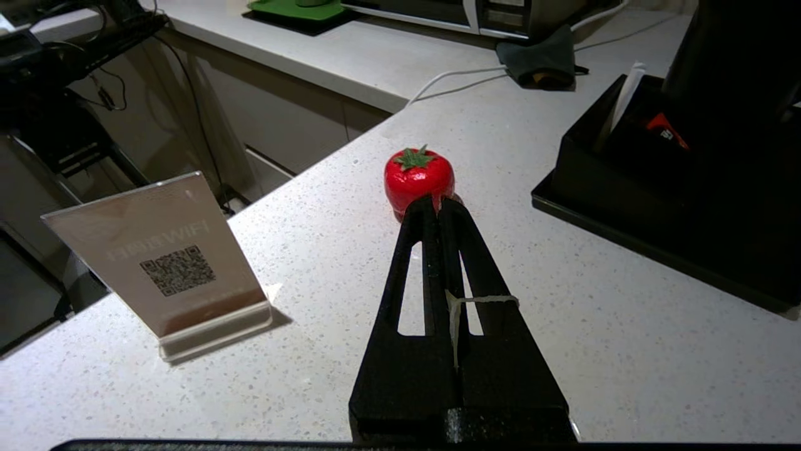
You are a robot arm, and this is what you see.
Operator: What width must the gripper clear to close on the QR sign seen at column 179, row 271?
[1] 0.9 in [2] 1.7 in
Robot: 2
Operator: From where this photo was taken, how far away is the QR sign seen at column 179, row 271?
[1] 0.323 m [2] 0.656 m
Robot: 1
